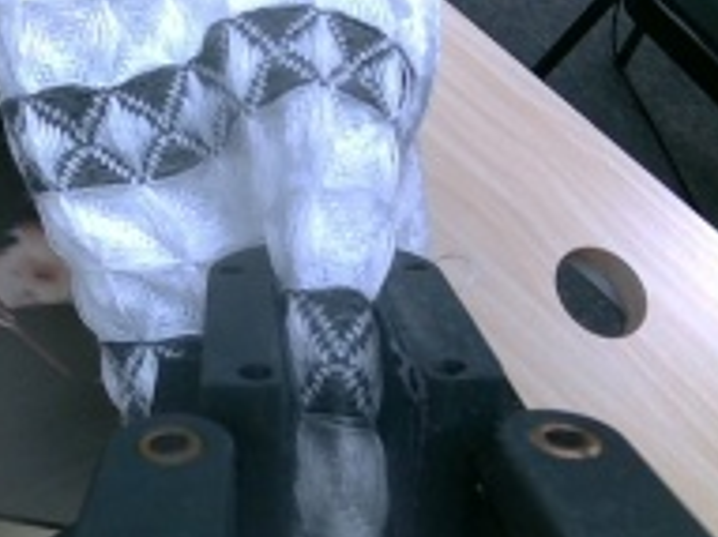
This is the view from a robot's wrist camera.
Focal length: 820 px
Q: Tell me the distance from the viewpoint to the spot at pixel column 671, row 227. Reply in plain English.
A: About 46.2 cm from the camera.
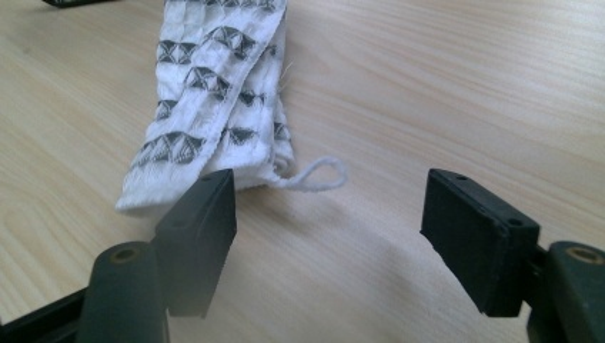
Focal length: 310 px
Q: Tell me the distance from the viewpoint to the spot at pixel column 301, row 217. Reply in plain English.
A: About 14.5 cm from the camera.
